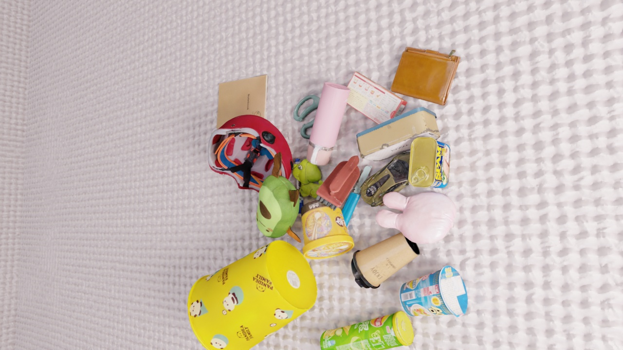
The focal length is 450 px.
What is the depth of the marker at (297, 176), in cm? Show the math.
Opposite edges: (298, 158), (299, 213)
Physical size across the line of sight: about 14.6 cm
Size in the image = sqrt((299 - 298)^2 + (213 - 158)^2) = 55 px
Distance = focal length * physical size / size in the image = 450 * 14.6 / 55 = 119.5 cm
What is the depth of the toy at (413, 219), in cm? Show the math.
Opposite edges: (375, 217), (456, 217)
Physical size across the line of sight: about 16.9 cm
Size in the image = 456 - 375 = 81 px
Distance = focal length * physical size / size in the image = 450 * 16.9 / 81 = 93.9 cm
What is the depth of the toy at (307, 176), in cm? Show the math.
Opposite edges: (305, 158), (305, 197)
Physical size across the line of sight: about 9.8 cm
Size in the image = 197 - 158 = 39 px
Distance = focal length * physical size / size in the image = 450 * 9.8 / 39 = 113.1 cm
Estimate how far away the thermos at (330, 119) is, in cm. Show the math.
Opposite edges: (338, 84), (315, 164)
Physical size across the line of sight: about 20.3 cm
Size in the image = sqrt((338 - 315)^2 + (164 - 84)^2) = 83 px
Distance = focal length * physical size / size in the image = 450 * 20.3 / 83 = 110.1 cm
